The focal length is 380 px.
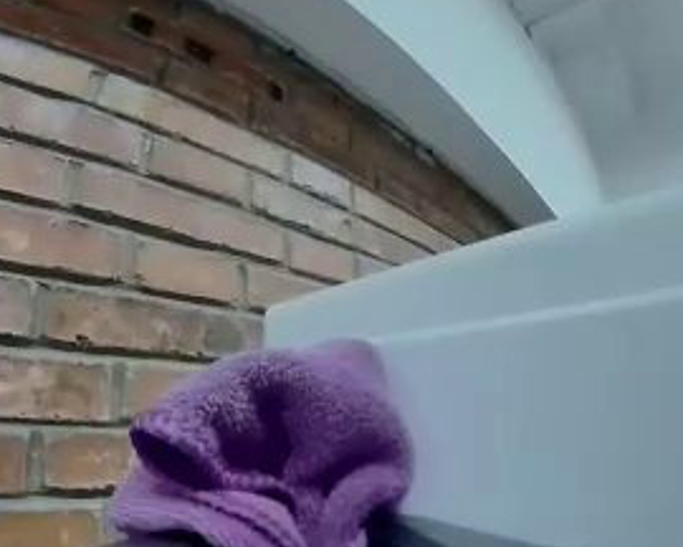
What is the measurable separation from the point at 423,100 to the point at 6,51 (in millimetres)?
561

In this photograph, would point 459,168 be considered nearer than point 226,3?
No

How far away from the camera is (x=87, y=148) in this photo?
30.7 cm

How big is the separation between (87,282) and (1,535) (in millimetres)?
212

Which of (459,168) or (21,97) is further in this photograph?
(459,168)

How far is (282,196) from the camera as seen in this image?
18.46 inches

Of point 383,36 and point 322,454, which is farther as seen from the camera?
point 383,36

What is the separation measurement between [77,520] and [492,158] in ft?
2.765

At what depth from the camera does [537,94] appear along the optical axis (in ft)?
4.456

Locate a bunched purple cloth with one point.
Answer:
[287,520]

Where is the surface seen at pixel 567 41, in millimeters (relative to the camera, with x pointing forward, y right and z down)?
(2140, 1434, -1483)

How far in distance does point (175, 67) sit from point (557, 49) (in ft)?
8.808

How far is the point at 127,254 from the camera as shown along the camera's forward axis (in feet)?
1.021

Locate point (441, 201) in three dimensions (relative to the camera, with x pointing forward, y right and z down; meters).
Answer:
(0.789, 0.205, -0.150)

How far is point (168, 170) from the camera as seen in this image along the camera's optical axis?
1.191 feet

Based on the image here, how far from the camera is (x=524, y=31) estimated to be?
1.794 metres

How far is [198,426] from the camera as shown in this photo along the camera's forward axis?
7.6cm

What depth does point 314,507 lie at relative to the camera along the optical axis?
81mm
